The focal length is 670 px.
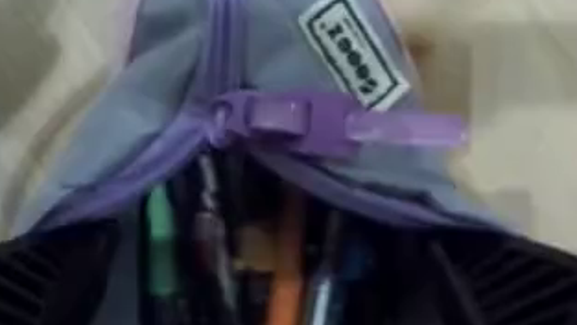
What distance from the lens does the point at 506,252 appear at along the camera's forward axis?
0.526 feet

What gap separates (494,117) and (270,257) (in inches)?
4.02

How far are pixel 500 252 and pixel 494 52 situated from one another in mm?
114

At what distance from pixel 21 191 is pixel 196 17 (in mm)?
105

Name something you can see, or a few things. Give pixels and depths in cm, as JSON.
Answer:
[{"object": "bag", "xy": [236, 41], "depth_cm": 20.1}]

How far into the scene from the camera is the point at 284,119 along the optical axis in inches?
7.50

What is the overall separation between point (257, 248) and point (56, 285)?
3.44 inches

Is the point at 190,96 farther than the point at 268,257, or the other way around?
the point at 268,257

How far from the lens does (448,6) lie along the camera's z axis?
9.83 inches

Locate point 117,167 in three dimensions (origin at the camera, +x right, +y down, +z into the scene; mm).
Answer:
(-50, 1, 194)

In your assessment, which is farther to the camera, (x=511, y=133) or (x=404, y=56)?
(x=511, y=133)

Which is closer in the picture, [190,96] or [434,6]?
[190,96]

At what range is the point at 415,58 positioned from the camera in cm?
25.3

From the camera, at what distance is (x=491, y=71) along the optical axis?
0.836ft

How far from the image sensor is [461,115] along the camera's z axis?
0.844 feet

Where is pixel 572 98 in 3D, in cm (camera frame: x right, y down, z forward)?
(10.6, -2.4, 25.8)

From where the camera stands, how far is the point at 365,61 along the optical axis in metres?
0.22

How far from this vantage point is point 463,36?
9.92 inches
